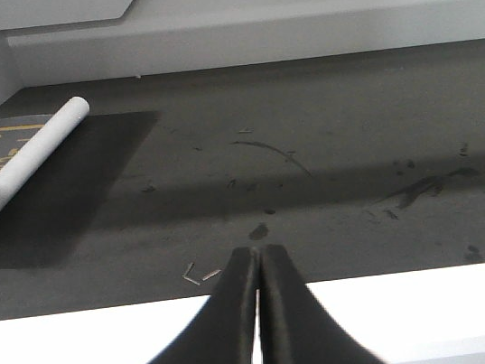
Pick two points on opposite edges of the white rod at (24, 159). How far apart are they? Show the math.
Real span ~ 3.0 cm
Edge pixels: (17, 153), (35, 169)
Apparent span = sqrt((35 - 17)**2 + (169 - 153)**2) = 24 px
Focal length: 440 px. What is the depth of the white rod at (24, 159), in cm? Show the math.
Depth = focal length * real span / apparent span = 440 * 3.0 / 24 = 55.0 cm
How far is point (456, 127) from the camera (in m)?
0.62
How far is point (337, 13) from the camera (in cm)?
96.0
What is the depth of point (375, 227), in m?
0.43
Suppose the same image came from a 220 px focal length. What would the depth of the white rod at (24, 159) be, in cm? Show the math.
Depth = focal length * real span / apparent span = 220 * 3.0 / 24 = 27.5 cm
